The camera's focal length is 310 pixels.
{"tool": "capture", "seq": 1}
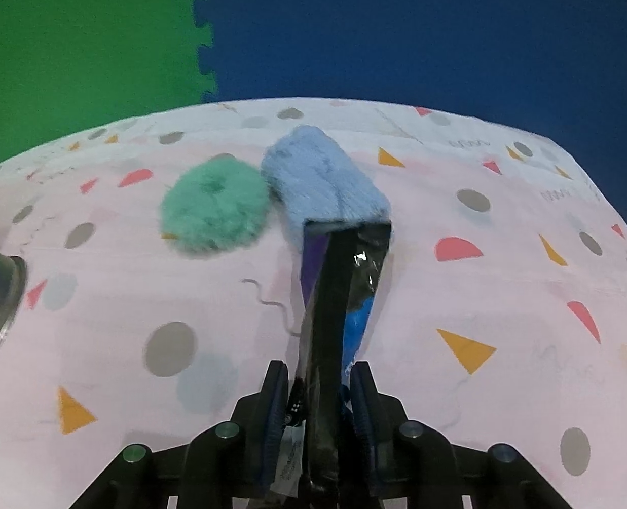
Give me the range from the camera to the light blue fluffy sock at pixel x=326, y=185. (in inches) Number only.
7.5
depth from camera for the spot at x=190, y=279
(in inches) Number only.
6.9
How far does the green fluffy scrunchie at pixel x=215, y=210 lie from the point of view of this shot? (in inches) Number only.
7.2
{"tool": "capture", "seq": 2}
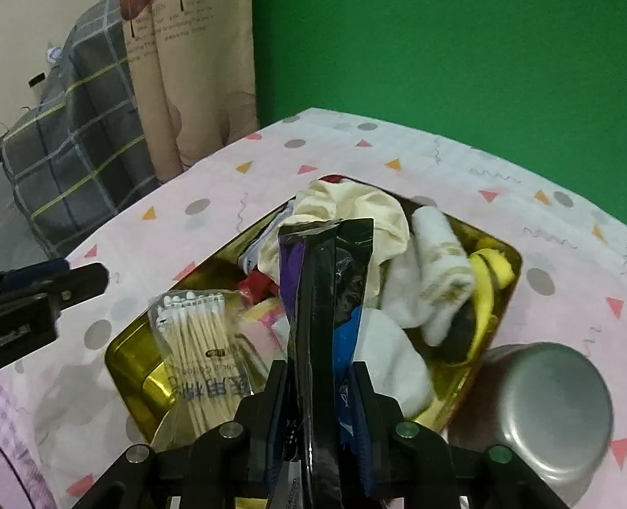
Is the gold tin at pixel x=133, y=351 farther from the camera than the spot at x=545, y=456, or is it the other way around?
gold tin at pixel x=133, y=351
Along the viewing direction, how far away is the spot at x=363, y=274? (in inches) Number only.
5.1
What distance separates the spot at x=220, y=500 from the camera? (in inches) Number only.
1.9
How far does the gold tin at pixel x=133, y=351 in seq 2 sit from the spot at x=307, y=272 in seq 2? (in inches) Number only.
5.6
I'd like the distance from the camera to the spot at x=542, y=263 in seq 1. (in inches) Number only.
7.6
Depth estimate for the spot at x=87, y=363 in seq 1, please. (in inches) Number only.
5.3
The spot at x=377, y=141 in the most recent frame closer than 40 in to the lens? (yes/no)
Yes.
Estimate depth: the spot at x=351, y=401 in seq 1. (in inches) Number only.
3.7
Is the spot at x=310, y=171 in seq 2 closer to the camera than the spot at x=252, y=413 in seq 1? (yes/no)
No.
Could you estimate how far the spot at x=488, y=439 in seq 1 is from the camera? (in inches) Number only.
4.4
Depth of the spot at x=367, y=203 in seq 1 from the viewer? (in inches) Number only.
6.8
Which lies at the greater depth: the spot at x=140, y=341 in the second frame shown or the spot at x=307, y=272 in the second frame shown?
spot at x=140, y=341 in the second frame shown
